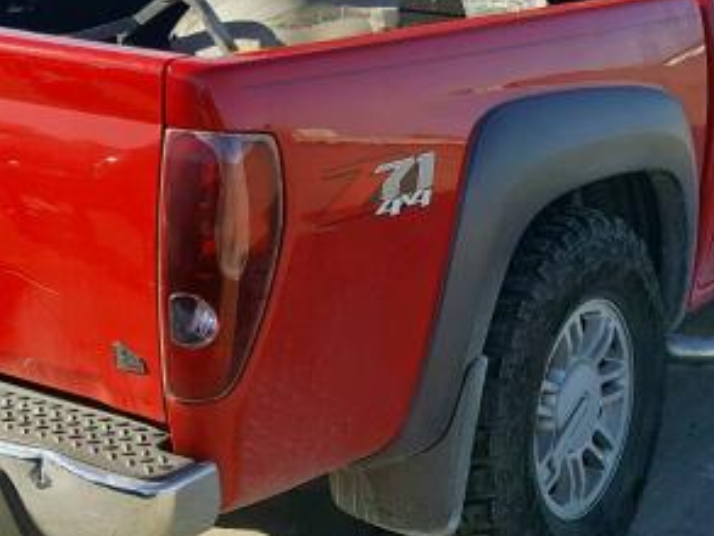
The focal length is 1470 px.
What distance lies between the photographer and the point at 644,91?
3398 millimetres

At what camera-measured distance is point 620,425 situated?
12.1ft

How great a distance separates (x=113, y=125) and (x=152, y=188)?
5.1 inches

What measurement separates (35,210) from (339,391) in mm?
643

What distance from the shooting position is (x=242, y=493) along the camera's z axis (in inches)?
102

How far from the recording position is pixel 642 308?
364cm

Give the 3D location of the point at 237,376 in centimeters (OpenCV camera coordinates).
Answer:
(-20, 18, 248)

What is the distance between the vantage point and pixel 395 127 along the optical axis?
2.67m

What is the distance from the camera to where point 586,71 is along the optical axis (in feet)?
10.6

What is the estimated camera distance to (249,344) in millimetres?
2473

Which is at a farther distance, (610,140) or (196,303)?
(610,140)

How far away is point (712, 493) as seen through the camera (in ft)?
13.6

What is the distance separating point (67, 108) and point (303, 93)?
40 cm

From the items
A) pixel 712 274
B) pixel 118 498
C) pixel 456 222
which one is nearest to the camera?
pixel 118 498

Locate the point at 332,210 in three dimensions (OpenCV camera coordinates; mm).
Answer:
(-43, -100, 2555)

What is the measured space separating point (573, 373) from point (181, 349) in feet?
4.25

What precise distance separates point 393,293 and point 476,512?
70 cm

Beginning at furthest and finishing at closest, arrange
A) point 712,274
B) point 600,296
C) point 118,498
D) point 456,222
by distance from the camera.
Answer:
1. point 712,274
2. point 600,296
3. point 456,222
4. point 118,498

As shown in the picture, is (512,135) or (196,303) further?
(512,135)

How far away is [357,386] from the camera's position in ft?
8.95

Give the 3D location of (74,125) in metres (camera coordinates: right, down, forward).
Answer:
(-0.48, -0.24, 2.44)

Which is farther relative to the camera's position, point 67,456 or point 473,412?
point 473,412

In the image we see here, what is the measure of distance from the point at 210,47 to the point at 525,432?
48.7 inches
